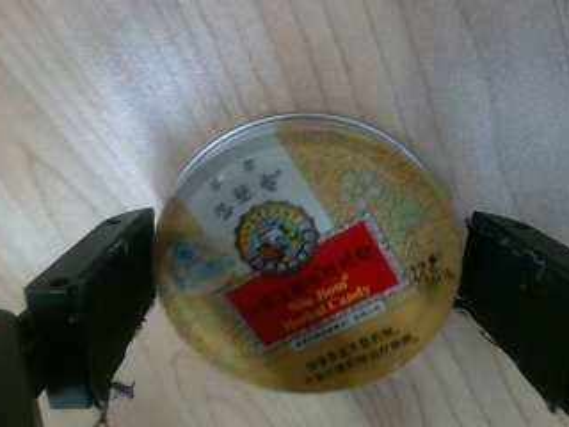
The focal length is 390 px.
<question>what is distance of pixel (x=104, y=146) to the camera
Give it in millimetres.</question>
<answer>102</answer>
<question>So how far away from us is pixel (x=93, y=127) in this picture, in millimetres?</question>
<answer>100</answer>
<question>I want to know how far pixel (x=63, y=111) is from the camera. Give it in millimetres.</question>
<answer>98</answer>
